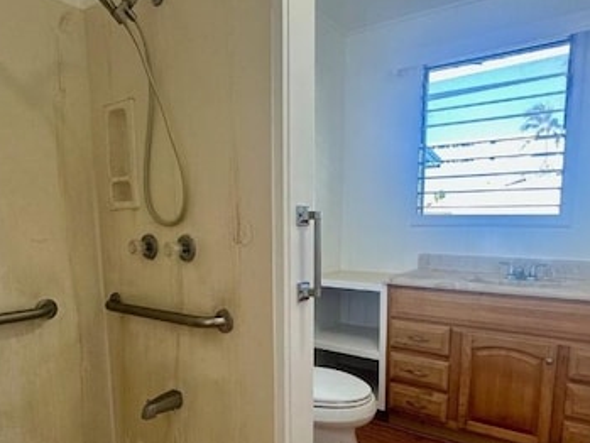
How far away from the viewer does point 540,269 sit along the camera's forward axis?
7.32 ft

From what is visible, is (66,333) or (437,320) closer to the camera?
(66,333)

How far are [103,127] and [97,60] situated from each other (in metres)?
0.23

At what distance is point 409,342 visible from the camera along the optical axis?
2.12 meters

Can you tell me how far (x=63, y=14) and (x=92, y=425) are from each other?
1.48 m

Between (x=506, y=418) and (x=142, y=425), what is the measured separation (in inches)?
62.3

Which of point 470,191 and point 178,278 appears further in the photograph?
point 470,191

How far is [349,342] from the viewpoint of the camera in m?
2.42

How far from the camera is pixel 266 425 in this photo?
121 centimetres

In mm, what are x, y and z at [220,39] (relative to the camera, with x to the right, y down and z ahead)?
(-200, -481, 1302)

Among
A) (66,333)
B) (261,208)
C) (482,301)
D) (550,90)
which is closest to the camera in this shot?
(261,208)

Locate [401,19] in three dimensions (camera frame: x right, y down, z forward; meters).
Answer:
(0.63, -1.15, 2.77)

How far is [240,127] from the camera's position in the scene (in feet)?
4.12

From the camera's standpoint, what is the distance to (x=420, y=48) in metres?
2.70

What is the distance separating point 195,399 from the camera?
1382 mm

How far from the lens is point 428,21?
2691 millimetres

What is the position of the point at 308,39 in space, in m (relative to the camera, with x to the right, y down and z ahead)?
(0.04, -0.47, 1.26)

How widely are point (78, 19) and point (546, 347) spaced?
2.20 metres

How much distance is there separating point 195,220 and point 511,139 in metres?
1.83

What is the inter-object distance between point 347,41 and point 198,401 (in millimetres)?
2440

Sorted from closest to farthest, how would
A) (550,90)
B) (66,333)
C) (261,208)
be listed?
(261,208) → (66,333) → (550,90)

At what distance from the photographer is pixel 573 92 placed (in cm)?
225

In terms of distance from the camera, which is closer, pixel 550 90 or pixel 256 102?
pixel 256 102
